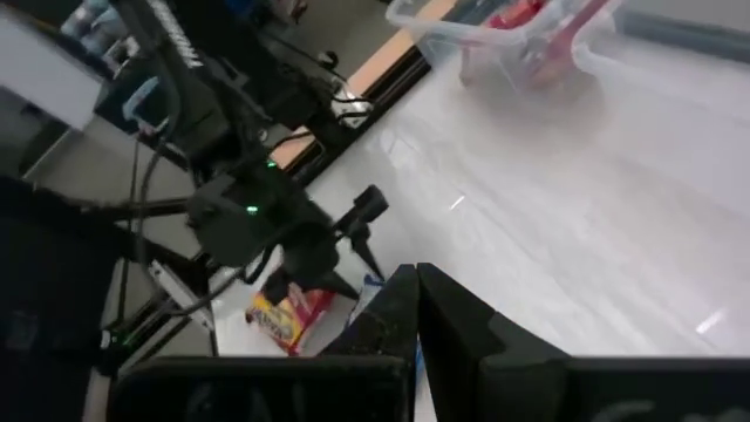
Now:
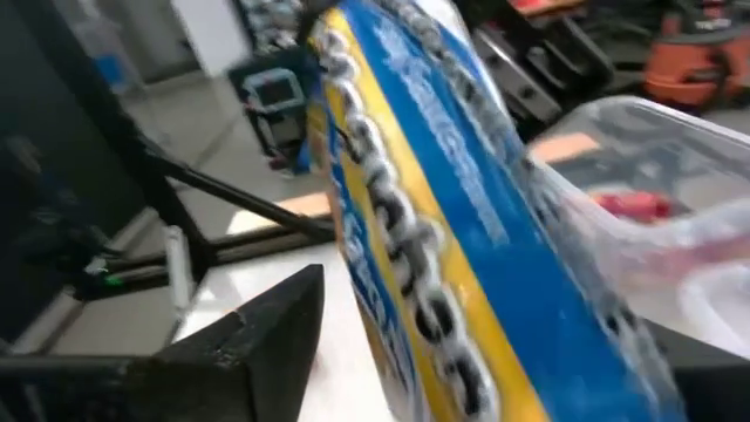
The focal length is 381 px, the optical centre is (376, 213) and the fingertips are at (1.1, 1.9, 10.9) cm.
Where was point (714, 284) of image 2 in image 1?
[589, 35]
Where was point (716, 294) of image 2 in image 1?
[595, 42]
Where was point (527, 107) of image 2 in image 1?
out of view
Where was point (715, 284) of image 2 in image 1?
[590, 35]
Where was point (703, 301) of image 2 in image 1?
[586, 51]
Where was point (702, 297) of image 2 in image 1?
[584, 48]
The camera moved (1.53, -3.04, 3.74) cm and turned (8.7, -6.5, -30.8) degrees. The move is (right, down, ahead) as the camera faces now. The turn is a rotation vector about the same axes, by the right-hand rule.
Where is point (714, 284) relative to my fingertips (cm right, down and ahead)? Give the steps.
Same point in image 1: (589, 35)
Lens distortion: small
Without the rotation = (589, 35) rotated by (-8.7, 6.5, 30.8) degrees = (690, 236)
Parallax in y = 236 - 284 = -48 px
Pixels from centre = 236 - 213 = 23 px
Depth = (focal length * move down - pixels from centre * move ahead) / parallax = (381 * (-3.04) - 23 * 3.74) / (-48) = (-1158.24 - 86.02) / (-48) = -1244.26 / (-48) = 25.9 cm
Right of the camera: about 23.3 cm
Down from the camera: about 4.9 cm
From the fingertips = (right, down, depth) - fingertips = (23.3, 4.9, 25.9) - (1.1, 1.9, 10.9) = (22.2, 3.0, 15.0) cm
Would the fingertips close on that exact spot? no
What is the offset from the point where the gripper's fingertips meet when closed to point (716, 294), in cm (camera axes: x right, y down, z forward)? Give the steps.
Same point in image 1: (595, 42)
Lens distortion: small
Without the rotation = (595, 42) rotated by (-8.7, 6.5, 30.8) degrees = (693, 245)
Parallax in y = 245 - 294 = -49 px
Pixels from centre = 245 - 213 = 32 px
Depth = (focal length * move down - pixels from centre * move ahead) / parallax = (381 * (-3.04) - 32 * 3.74) / (-49) = (-1158.24 - 119.68) / (-49) = -1277.92 / (-49) = 26.1 cm
Right of the camera: about 23.6 cm
Down from the camera: about 5.6 cm
From the fingertips = (right, down, depth) - fingertips = (23.6, 5.6, 26.1) - (1.1, 1.9, 10.9) = (22.5, 3.7, 15.2) cm
Would the fingertips close on that exact spot? no
